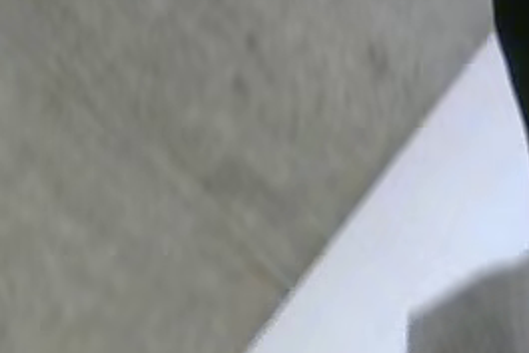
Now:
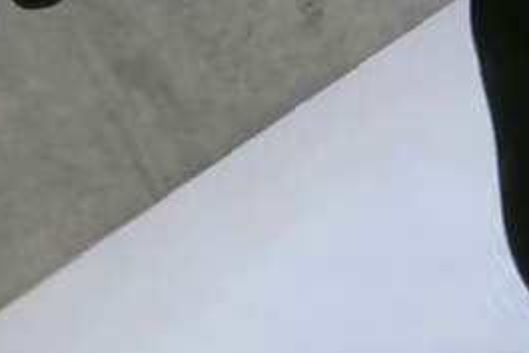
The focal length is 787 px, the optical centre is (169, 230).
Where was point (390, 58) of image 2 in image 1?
[475, 76]
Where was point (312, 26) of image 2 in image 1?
[383, 74]
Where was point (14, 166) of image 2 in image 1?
[136, 308]
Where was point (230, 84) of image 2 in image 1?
[321, 158]
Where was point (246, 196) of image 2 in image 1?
[374, 263]
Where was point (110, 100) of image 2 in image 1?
[208, 214]
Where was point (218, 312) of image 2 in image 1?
out of view
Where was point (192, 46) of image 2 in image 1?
[270, 136]
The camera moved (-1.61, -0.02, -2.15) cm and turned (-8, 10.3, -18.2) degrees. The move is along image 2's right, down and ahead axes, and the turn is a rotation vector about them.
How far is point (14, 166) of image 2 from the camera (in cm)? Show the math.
Same point in image 1: (136, 308)
Lens distortion: small
Corrected for the turn = (136, 308) rotated by (8, -10.3, 18.2) degrees = (-12, 163)
Shift in x = -12 - 14 = -26 px
Pixels from centre = -12 - 169 = -181 px
Depth = (focal length · move right - pixels from centre · move ahead) / shift = (787 · (-1.61) - (-181) · (-2.15)) / (-26) = (-1267.07 - 389.15) / (-26) = -1656.22 / (-26) = 63.7 cm
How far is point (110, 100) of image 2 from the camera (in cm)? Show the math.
Same point in image 1: (208, 214)
Lens distortion: small
Corrected for the turn = (208, 214) rotated by (8, -10.3, 18.2) degrees = (88, 95)
Shift in x = 88 - 110 = -22 px
Pixels from centre = 88 - 169 = -81 px
Depth = (focal length · move right - pixels from centre · move ahead) / shift = (787 · (-1.61) - (-81) · (-2.15)) / (-22) = (-1267.07 - 174.15) / (-22) = -1441.22 / (-22) = 65.5 cm
